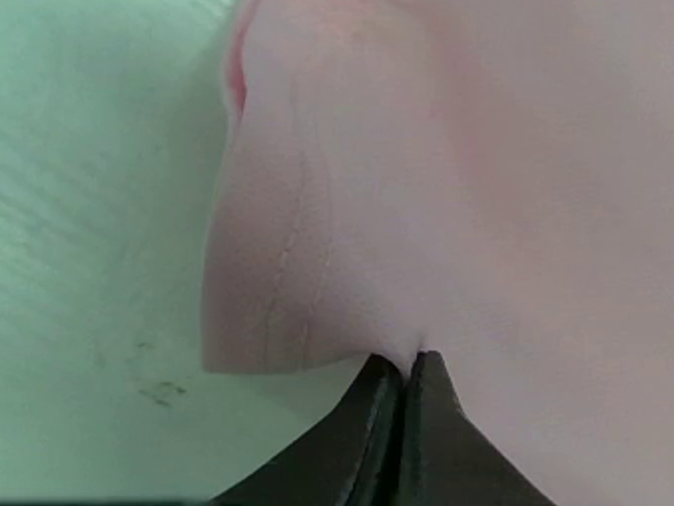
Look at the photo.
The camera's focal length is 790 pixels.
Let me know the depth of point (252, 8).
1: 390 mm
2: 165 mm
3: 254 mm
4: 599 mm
2
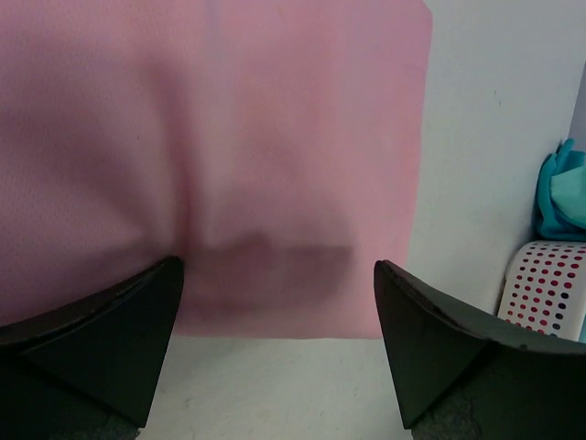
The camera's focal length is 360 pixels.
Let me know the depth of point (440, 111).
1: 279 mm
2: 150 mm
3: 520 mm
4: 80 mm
1
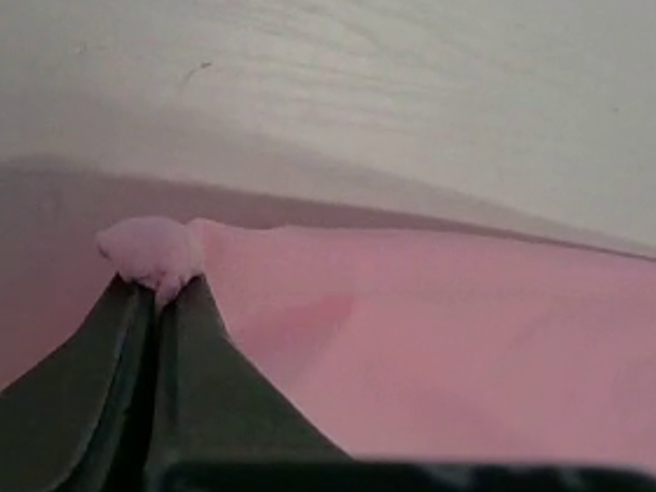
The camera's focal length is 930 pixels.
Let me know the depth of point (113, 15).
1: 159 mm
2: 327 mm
1
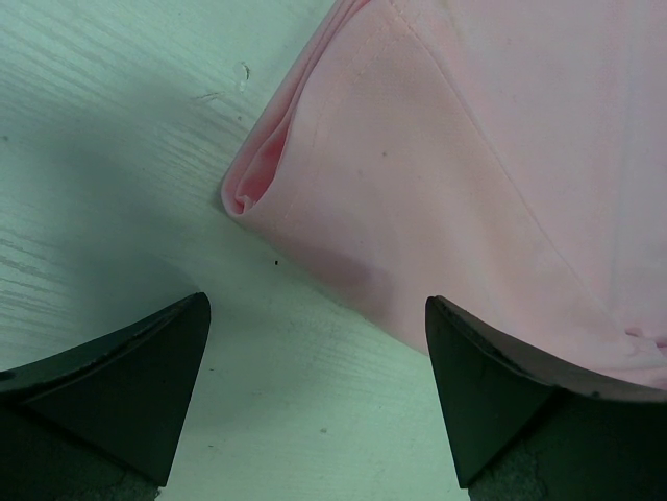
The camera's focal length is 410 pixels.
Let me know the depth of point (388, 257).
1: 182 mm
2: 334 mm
1
